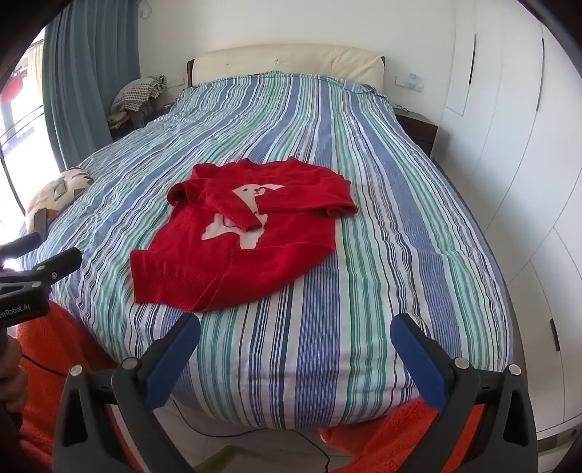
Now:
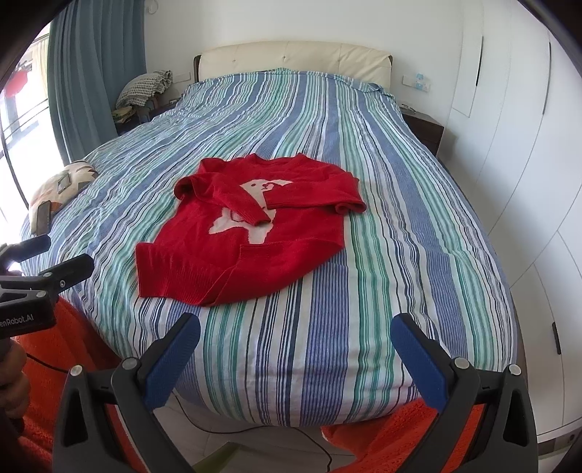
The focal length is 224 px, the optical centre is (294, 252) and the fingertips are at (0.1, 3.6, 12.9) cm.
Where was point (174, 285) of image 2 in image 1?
[167, 292]
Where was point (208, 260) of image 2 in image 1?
[201, 266]
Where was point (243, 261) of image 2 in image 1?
[235, 266]
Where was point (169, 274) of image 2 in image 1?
[163, 281]
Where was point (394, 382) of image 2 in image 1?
[386, 384]
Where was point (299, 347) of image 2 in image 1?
[291, 350]
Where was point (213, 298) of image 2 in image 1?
[205, 303]
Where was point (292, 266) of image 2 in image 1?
[283, 270]
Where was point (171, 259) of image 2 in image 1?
[164, 266]
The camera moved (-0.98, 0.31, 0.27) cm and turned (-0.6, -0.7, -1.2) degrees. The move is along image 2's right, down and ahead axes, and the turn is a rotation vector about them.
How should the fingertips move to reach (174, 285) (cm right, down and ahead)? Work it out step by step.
In image 1: (167, 292)
Lens distortion: too large to triangulate
Depth by eye ≈ 30.4 cm
Right of the camera ≈ -18.5 cm
Down from the camera ≈ 5.0 cm
From the fingertips = (right, down, depth) - fingertips = (-18.5, 5.0, 30.4) - (0.1, 3.6, 12.9) = (-18.6, 1.4, 17.5) cm
If I closed now, would that point be between the fingertips? no
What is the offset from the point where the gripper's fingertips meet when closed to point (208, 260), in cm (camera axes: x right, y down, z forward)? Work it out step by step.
In image 1: (201, 266)
Lens distortion: small
Corrected for the turn = (201, 266) rotated by (0.6, 0.7, 1.2) degrees = (204, 262)
Shift in x = 204 - 208 = -4 px, too small to triangulate
Depth by eye ≈ 33.5 cm
Right of the camera ≈ -13.5 cm
Down from the camera ≈ 1.2 cm
From the fingertips = (right, down, depth) - fingertips = (-13.5, 1.2, 33.5) - (0.1, 3.6, 12.9) = (-13.6, -2.4, 20.6) cm
If I closed now, would that point be between the fingertips? no
